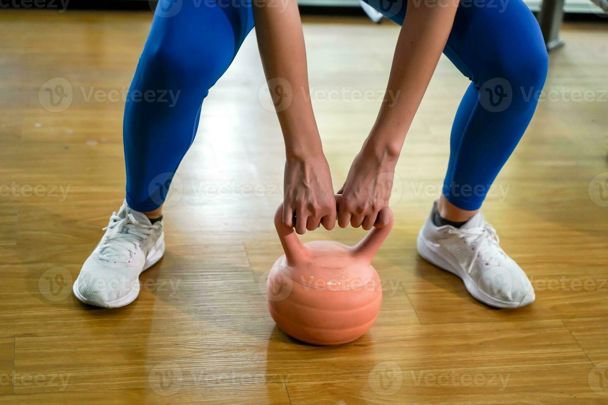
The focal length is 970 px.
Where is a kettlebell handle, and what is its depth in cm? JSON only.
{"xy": [357, 250], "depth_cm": 149.6}
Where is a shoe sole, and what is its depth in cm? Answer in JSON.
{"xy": [463, 277], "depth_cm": 168.7}
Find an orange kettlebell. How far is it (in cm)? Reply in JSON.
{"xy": [324, 287], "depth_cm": 146.3}
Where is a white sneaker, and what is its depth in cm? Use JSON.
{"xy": [477, 261], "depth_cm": 167.0}
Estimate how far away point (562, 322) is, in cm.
161.1
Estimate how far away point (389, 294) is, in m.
1.648
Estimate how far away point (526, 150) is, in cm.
214.3
